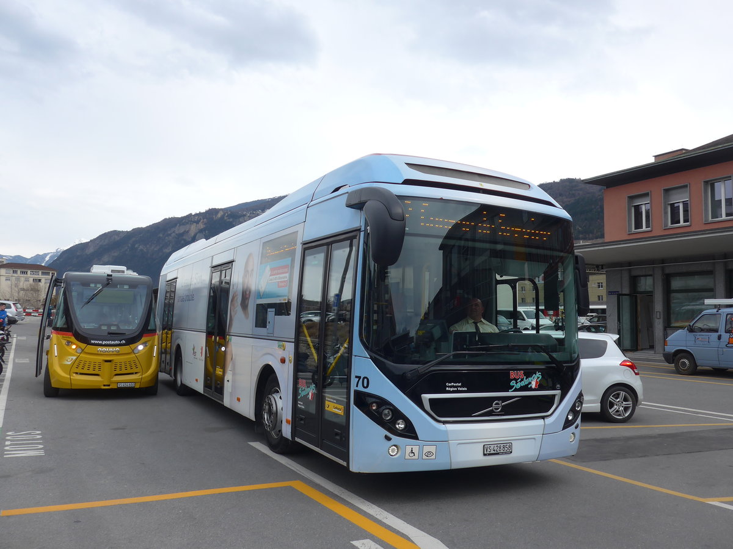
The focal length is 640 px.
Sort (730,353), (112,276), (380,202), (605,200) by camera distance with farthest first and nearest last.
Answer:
(605,200), (730,353), (112,276), (380,202)

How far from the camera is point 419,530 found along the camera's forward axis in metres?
4.75

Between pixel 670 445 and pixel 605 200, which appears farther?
pixel 605 200

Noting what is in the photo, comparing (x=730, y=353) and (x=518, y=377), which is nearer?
(x=518, y=377)

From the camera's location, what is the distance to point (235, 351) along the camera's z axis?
890 centimetres

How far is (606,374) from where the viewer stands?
10.2 m

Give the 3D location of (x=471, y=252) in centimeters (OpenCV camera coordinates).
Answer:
(93, -19, 566)

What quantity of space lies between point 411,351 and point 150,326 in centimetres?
854

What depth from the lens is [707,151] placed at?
26.0 metres

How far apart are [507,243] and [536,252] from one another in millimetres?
364

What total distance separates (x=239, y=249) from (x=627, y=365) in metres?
6.40

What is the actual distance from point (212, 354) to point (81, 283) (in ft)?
13.0

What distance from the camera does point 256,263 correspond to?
8547 mm

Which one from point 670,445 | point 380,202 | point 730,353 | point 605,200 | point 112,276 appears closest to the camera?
point 380,202

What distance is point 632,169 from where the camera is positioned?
97.0 ft

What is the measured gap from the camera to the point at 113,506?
17.3 ft

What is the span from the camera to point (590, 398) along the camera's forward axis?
33.8 feet

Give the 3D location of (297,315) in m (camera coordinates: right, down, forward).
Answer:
(-0.72, 0.43, 6.77)

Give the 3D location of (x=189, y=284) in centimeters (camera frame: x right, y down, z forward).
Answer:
(-343, 20, 1243)

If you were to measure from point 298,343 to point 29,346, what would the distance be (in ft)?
77.9

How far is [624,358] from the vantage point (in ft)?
34.6

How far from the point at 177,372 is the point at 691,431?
31.0 feet

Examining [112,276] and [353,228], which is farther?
[112,276]
